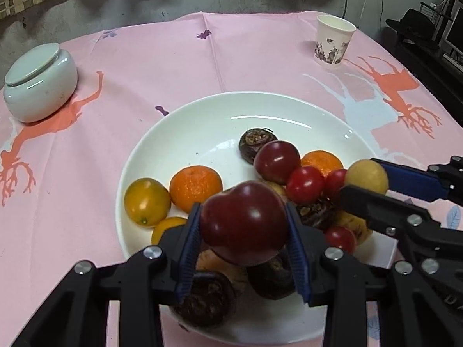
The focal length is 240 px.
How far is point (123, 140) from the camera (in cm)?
25.7
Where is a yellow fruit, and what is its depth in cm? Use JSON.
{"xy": [146, 202], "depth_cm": 16.4}
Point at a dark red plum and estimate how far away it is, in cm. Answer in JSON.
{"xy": [245, 222], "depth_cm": 9.4}
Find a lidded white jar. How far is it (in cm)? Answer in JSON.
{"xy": [41, 87], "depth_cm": 24.1}
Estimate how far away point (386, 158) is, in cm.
27.0
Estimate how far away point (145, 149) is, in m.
0.217
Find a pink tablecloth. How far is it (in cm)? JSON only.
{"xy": [243, 63], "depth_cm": 37.4}
